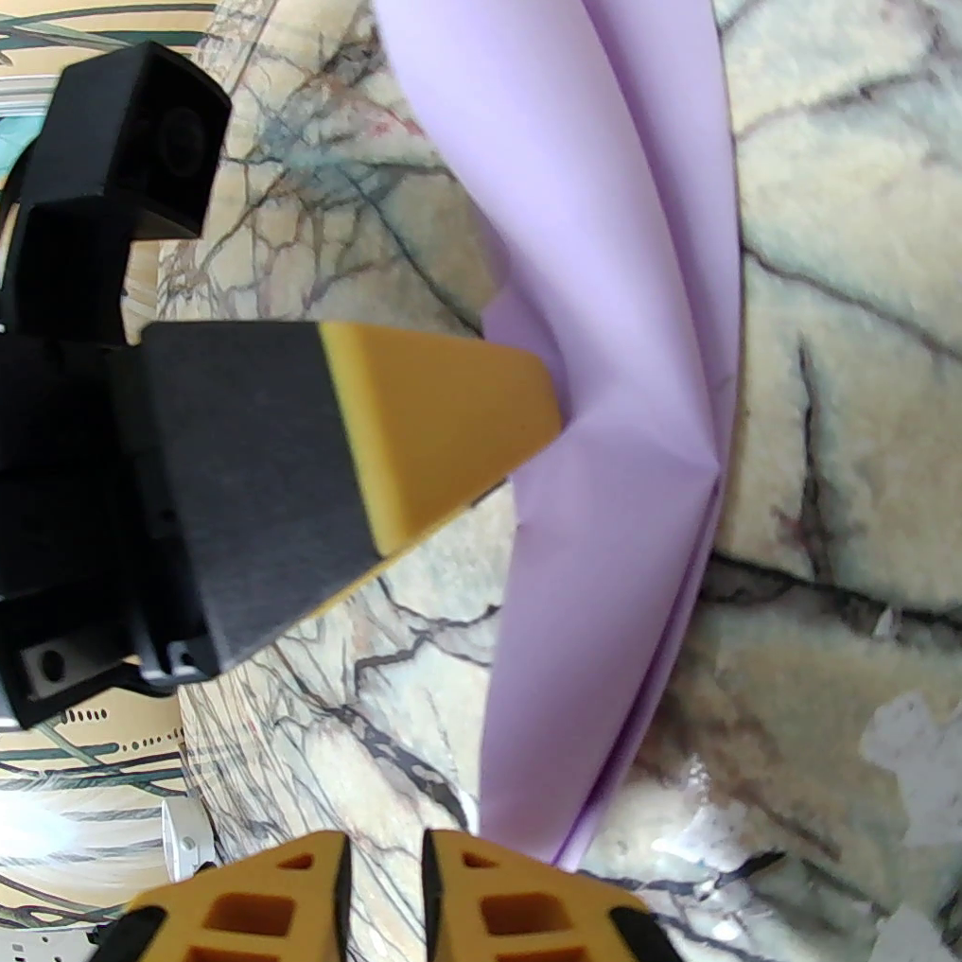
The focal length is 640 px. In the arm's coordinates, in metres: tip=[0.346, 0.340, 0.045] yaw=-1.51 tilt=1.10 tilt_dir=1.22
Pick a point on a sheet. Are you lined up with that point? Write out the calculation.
Sheet: pixel (602, 530)
Going straight down, the gripper lands at: (560, 750)
Error right in the picture ≈ 0.001 m
Error up in the picture ≈ 0.041 m
Picture right, in the arm's axes = (cos(yaw), sin(yaw)) = (cos(-1.51), sin(-1.51)) = (0.061, -0.998)
Picture up, in the arm's axes = (-sin(yaw), cos(yaw)) = (0.998, 0.061)
Move = error right × picture right + error up × picture up = 0.001 × (0.061, -0.998) + 0.041 × (0.998, 0.061) = (0.041, 0.002) m
Goal = tip + move = (0.346, 0.340) + (0.041, 0.002) = (0.387, 0.342) m
Length of the move = √(0.041² + 0.002²) = 0.041 m
Lined up (within 0.02 m)? 0.041 ≥ 0.02, so no
